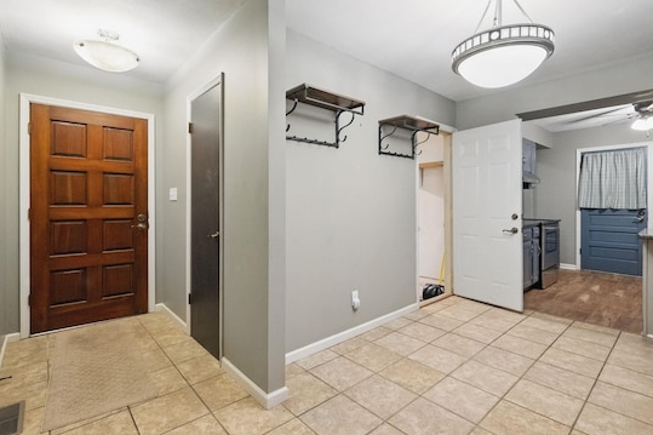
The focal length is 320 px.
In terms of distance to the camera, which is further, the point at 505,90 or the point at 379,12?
the point at 505,90

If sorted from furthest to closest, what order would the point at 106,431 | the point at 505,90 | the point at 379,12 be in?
the point at 505,90 → the point at 379,12 → the point at 106,431

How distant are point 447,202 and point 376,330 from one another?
1993 millimetres

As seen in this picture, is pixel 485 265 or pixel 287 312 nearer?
pixel 287 312

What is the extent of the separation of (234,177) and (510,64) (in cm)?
181

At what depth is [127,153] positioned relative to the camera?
10.8 ft

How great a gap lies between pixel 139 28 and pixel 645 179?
23.3 ft

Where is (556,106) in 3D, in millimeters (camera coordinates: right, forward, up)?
(2393, 3331, 1167)

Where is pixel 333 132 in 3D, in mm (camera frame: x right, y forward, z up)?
(59, 2718, 730)

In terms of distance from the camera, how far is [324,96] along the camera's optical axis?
2.37 metres

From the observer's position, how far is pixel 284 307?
1998 mm

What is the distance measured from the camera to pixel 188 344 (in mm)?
2769

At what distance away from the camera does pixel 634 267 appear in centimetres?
535

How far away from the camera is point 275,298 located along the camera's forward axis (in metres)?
1.95

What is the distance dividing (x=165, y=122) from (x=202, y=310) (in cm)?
212

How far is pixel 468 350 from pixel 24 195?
400 centimetres

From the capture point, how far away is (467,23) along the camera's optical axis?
2.33 metres

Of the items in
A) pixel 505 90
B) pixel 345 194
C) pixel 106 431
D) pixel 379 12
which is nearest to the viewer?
pixel 106 431

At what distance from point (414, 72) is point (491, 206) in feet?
5.70

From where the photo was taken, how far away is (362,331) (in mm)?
2990

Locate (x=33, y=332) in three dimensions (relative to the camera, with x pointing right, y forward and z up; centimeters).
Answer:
(-262, 287, -102)

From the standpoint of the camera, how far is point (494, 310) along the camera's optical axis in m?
3.61
